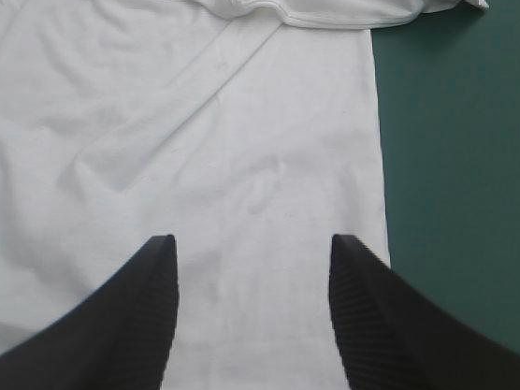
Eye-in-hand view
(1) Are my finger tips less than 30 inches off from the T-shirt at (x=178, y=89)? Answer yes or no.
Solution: yes
